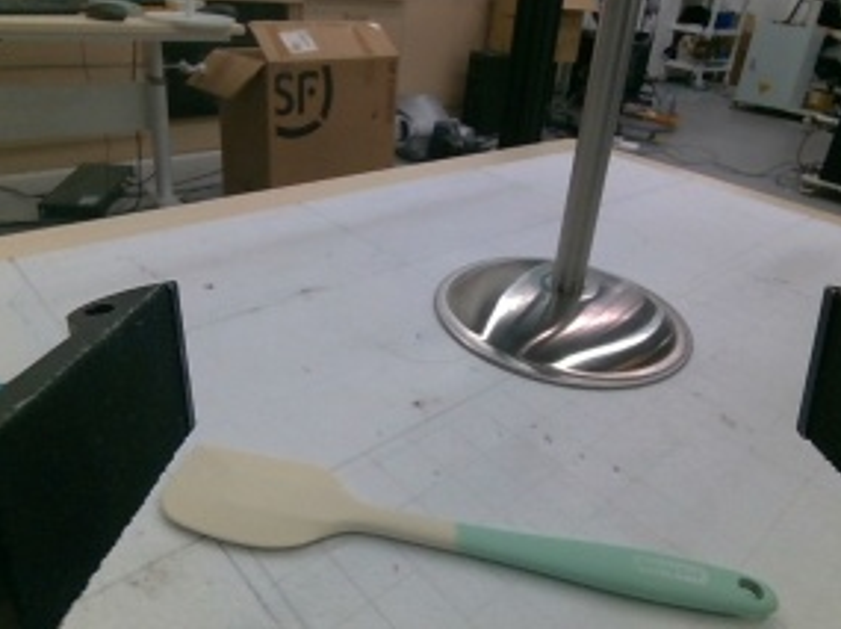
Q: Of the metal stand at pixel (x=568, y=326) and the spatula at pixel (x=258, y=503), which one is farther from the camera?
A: The metal stand is farther.
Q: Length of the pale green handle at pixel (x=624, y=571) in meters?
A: Probably 0.108 m.
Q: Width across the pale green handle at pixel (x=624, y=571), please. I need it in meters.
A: It's about 0.017 m across.
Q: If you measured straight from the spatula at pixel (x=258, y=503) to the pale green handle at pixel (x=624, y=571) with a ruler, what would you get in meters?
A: My estimate is 0.131 m.
